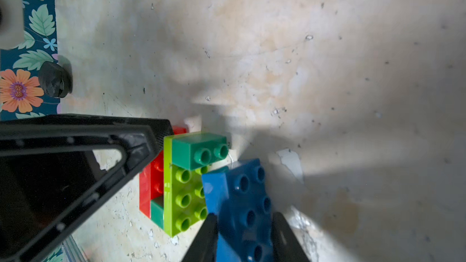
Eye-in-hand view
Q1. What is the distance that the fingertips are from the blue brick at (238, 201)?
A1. About 1.2 cm straight-line.

